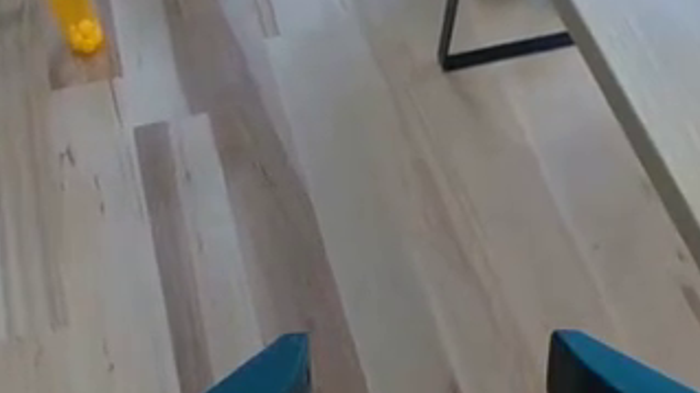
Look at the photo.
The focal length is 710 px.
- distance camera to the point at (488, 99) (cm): 43.8
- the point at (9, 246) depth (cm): 38.2
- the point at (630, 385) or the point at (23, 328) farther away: point at (23, 328)
